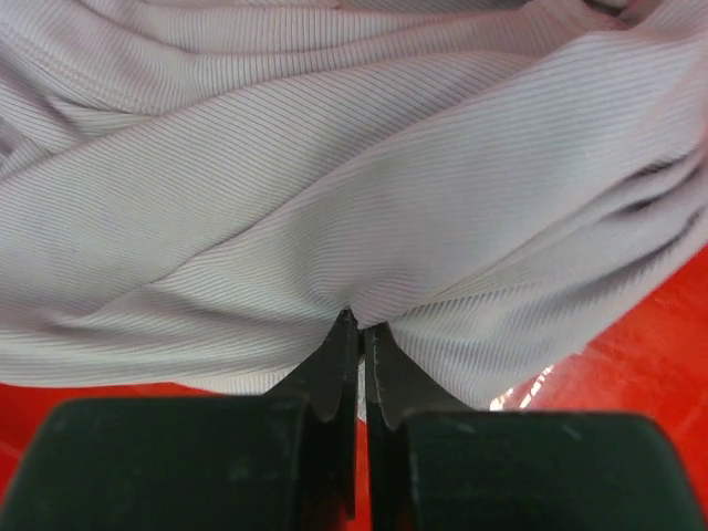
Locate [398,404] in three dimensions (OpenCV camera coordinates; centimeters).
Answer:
(0.7, 2.3, 7.3)

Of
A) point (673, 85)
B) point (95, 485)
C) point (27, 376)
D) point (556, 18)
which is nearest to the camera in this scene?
point (95, 485)

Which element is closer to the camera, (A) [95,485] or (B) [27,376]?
(A) [95,485]

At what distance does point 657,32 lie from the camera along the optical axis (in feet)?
0.336

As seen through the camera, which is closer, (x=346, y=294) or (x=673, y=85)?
(x=673, y=85)

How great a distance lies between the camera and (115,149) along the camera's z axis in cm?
13.1

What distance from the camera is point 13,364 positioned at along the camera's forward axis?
15.5 centimetres

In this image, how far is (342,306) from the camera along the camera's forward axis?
0.439 feet

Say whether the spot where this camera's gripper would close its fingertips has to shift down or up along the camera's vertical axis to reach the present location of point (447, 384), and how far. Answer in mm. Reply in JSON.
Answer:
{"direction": "down", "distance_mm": 18}

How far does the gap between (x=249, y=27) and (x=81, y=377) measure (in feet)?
0.442

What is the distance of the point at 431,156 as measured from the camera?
10.9 cm

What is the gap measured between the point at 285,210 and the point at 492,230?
0.059 metres

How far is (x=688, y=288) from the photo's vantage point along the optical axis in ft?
0.481

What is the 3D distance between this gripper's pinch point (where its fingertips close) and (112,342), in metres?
0.088

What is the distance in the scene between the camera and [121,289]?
151 millimetres

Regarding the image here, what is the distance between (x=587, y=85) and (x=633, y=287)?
2.49 inches

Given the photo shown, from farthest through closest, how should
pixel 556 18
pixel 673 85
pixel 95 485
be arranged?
1. pixel 556 18
2. pixel 673 85
3. pixel 95 485

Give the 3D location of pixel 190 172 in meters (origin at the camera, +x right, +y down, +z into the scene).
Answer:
(-0.050, -0.028, 0.128)

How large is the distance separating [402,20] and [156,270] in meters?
0.111

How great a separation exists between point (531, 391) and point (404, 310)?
71 mm

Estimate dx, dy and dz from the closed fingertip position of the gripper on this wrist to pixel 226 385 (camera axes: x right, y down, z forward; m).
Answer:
(-0.049, 0.023, 0.004)

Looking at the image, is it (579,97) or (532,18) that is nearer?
(579,97)

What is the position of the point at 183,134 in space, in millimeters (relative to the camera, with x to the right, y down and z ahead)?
(-52, -38, 125)

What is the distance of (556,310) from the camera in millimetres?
129

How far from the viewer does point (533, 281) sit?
0.124 meters

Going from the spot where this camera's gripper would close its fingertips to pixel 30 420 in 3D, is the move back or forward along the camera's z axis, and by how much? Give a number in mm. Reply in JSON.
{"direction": "forward", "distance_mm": 37}

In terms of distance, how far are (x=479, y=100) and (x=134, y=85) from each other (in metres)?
0.102
